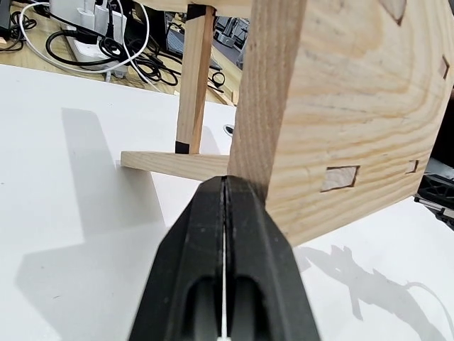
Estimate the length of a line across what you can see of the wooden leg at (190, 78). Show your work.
Real size ~ 2.4 cm
Edge pixels: (181, 78), (207, 80)
Apparent size = sqrt((207 - 181)**2 + (80 - 78)**2) = 26 px
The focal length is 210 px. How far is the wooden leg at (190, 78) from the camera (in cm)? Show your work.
Distance from the camera = focal length * real size / apparent size = 210 * 2.4 / 26 = 19.4 cm
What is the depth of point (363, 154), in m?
0.114
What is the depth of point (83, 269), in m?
0.174
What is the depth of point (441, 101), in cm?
16.3
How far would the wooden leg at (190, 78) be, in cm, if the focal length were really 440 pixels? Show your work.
Distance from the camera = focal length * real size / apparent size = 440 * 2.4 / 26 = 40.6 cm
